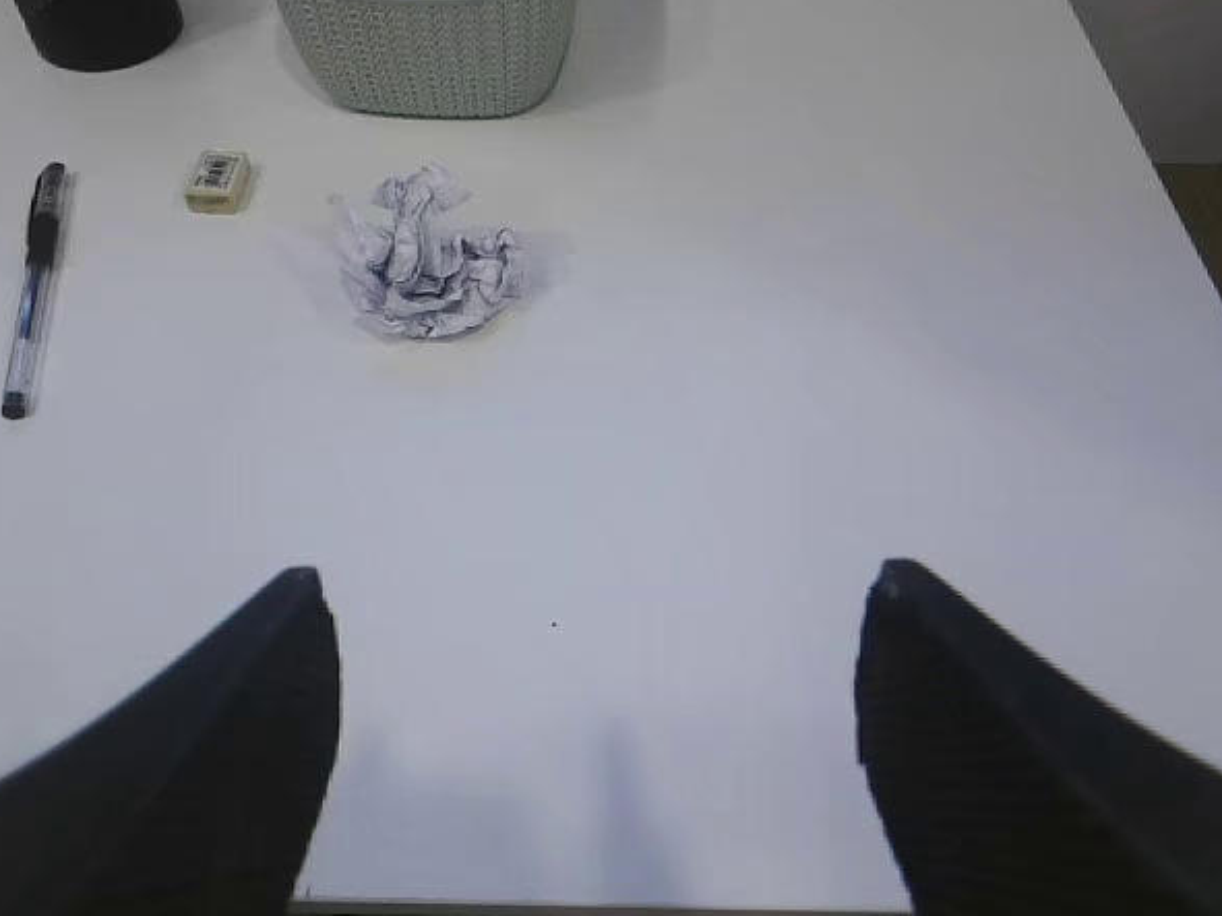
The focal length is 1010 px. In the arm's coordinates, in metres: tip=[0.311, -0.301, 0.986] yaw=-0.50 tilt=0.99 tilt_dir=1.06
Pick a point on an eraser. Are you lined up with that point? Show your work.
Eraser: pixel (218, 187)
Where the gripper would land, going straight down: (566, 859)
Offset right in the picture ≈ -0.163 m
Offset up in the picture ≈ 0.290 m
Picture right, in the arm's axes = (cos(yaw), sin(yaw)) = (cos(-0.50), sin(-0.50)) = (0.878, -0.479)
Picture up, in the arm's axes = (-sin(yaw), cos(yaw)) = (0.479, 0.878)
Move = offset right × picture right + offset up × picture up = -0.163 × (0.878, -0.479) + 0.290 × (0.479, 0.878) = (-0.004, 0.333) m
Goal = tip + move = (0.311, -0.301) + (-0.004, 0.333) = (0.307, 0.032) m
Length of the move = √((-0.004)² + 0.333²) = 0.333 m
Lined up (within 0.02 m)? 0.333 ≥ 0.02, so no
